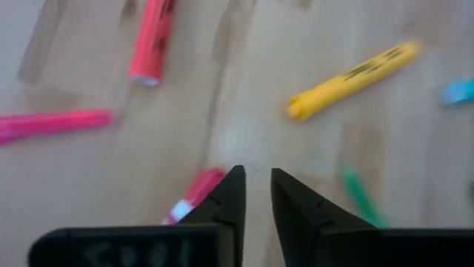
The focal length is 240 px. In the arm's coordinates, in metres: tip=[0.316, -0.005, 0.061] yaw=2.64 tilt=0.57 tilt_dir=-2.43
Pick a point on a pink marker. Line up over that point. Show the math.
Pink marker: pixel (211, 176)
Spot straight below the gripper: (238, 178)
Gap right in the image ≈ -0.019 m
Gap up in the image ≈ 0.001 m
Image right, in the arm's axes = (cos(yaw), sin(yaw)) = (cos(2.64), sin(2.64)) = (-0.877, 0.481)
Image up, in the arm's axes = (-sin(yaw), cos(yaw)) = (-0.481, -0.877)
Move = gap right × image right + gap up × image up = -0.019 × (-0.877, 0.481) + 0.001 × (-0.481, -0.877) = (0.016, -0.010) m
Target = tip + move = (0.316, -0.005) + (0.016, -0.010) = (0.332, -0.015) m
Length of the move = √(0.016² + (-0.010)²) = 0.019 m
Lined up already (within 0.02 m)? 0.019 < 0.02, so yes
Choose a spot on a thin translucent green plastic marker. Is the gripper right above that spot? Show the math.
Thin translucent green plastic marker: pixel (356, 190)
Spot straight below the gripper: (238, 178)
Gap right in the image ≈ 0.090 m
Gap up in the image ≈ -0.010 m
Image right, in the arm's axes = (cos(yaw), sin(yaw)) = (cos(2.64), sin(2.64)) = (-0.877, 0.481)
Image up, in the arm's axes = (-sin(yaw), cos(yaw)) = (-0.481, -0.877)
Move = gap right × image right + gap up × image up = 0.090 × (-0.877, 0.481) + (-0.010) × (-0.481, -0.877) = (-0.074, 0.052) m
Target = tip + move = (0.316, -0.005) + (-0.074, 0.052) = (0.242, 0.047) m
Length of the move = √((-0.074)² + 0.052²) = 0.090 m
Lined up (within 0.02 m)? 0.090 ≥ 0.02, so no
